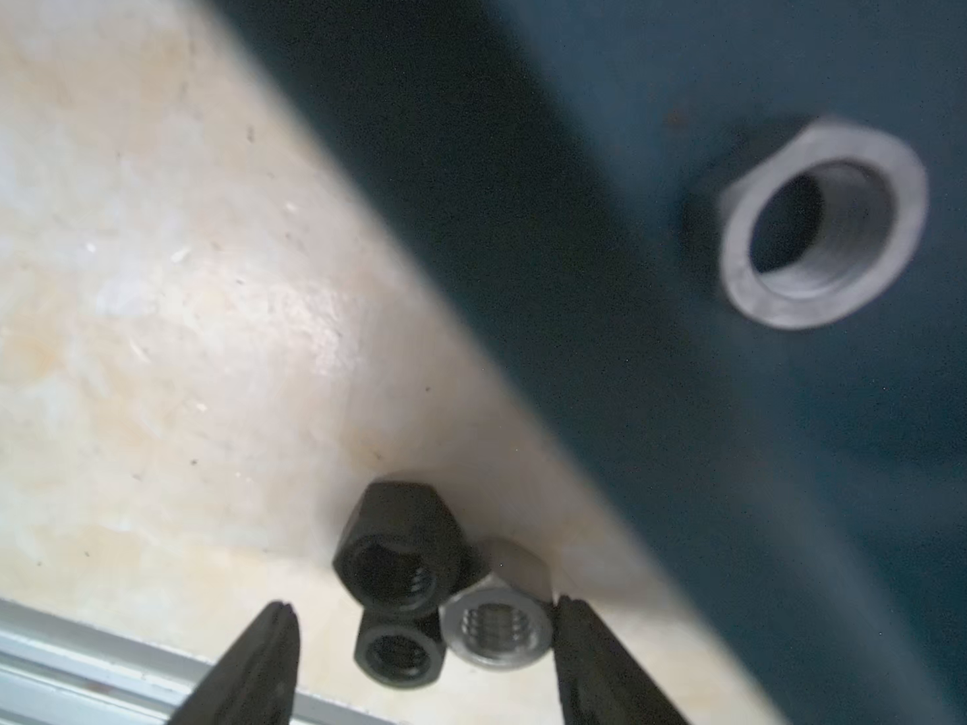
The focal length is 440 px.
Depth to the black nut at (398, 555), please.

96 millimetres

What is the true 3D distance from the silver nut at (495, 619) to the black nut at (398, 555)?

26 millimetres

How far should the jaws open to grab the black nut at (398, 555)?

25 millimetres

